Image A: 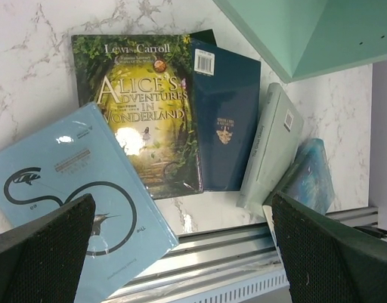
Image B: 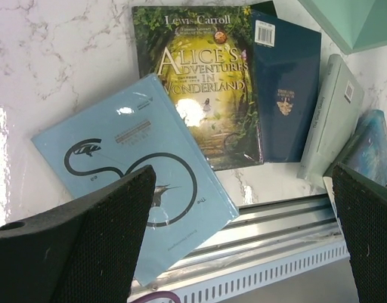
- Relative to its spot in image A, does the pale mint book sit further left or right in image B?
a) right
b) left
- a
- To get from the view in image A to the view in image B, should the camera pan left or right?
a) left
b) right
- a
